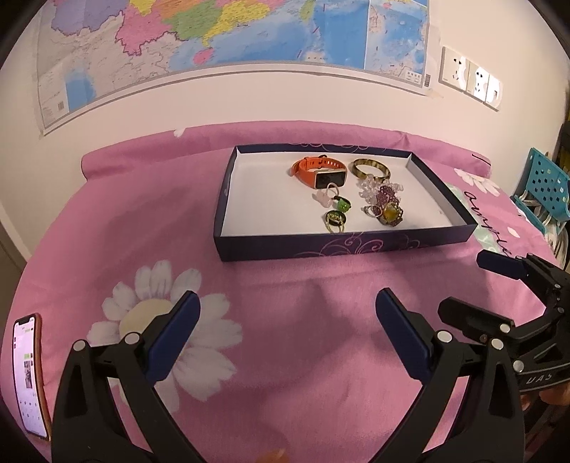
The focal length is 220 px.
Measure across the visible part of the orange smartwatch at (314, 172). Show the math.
True size ≈ 7.5 cm
Edge pixels: (291, 175), (347, 169)
Size in pixels = sqrt((347 - 291)^2 + (175 - 169)^2) = 56 px
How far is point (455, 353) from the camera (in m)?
0.051
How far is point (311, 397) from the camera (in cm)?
11.1
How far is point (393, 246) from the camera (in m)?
0.195
